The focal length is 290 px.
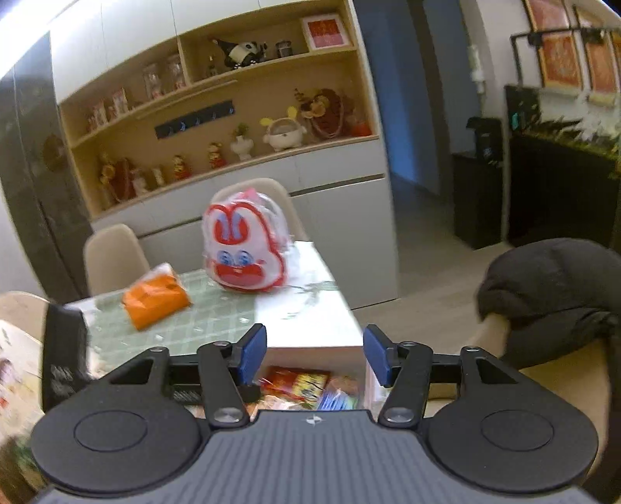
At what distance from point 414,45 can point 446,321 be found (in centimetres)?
277.4

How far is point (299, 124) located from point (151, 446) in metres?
1.576

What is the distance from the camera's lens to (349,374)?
1.173ft

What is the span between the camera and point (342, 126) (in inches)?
58.90

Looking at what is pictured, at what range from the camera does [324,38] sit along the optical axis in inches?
44.85

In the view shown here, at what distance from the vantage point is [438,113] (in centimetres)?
252.0

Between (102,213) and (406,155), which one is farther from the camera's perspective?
(406,155)

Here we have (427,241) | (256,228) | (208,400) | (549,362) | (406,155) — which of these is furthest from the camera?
(406,155)

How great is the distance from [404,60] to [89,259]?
3256 millimetres

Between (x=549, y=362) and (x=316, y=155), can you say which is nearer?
(x=549, y=362)

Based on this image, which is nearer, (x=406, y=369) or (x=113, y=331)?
(x=406, y=369)

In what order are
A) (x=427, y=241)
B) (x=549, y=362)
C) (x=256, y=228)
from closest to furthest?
(x=549, y=362) < (x=256, y=228) < (x=427, y=241)

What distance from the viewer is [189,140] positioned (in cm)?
146.6

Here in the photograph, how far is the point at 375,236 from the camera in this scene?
1526 mm

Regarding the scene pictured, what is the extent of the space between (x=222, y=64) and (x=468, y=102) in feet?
6.648

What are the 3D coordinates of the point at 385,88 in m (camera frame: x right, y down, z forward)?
(0.764, -1.842, 2.617)

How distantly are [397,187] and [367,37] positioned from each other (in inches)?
74.03

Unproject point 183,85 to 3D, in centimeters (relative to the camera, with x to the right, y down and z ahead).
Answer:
(-69.8, -94.8, 123.1)

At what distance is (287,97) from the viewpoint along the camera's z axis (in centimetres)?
141.4

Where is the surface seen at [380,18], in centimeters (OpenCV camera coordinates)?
(69.2, -254.0, 217.4)

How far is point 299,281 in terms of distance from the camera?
2.054ft

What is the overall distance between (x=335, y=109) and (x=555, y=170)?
1.399 meters

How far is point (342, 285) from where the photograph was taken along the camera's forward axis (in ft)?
5.390
